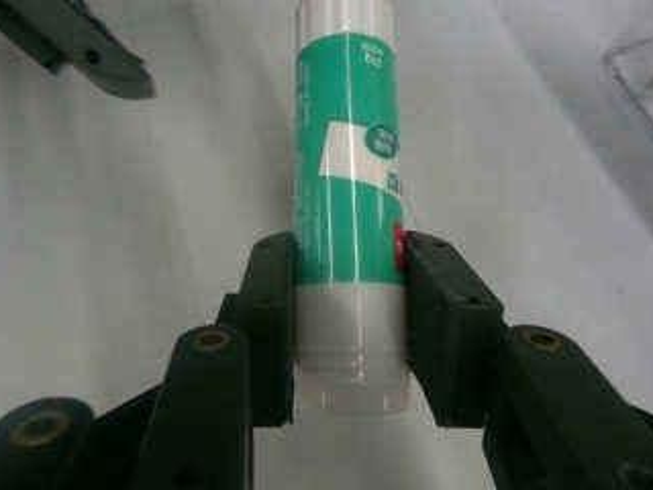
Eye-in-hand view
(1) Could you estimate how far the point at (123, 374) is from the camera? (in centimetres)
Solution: 15.2 centimetres
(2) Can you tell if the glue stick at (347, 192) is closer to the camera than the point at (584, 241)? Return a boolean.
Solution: True
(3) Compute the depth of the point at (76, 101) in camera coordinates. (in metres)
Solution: 0.198 metres
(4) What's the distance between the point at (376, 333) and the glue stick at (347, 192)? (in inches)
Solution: 1.0 inches
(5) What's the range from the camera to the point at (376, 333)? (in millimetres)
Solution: 78 millimetres
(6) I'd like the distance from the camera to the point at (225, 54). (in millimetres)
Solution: 202 millimetres
